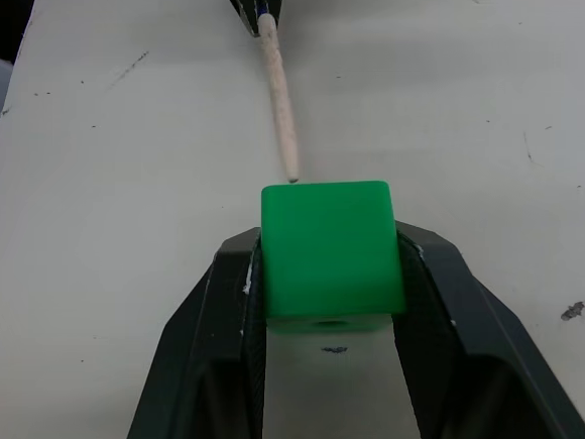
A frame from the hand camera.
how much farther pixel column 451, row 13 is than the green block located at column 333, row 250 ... 6 cm
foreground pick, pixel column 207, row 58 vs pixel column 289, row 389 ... Pixel column 289, row 389
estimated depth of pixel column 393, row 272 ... 8 cm
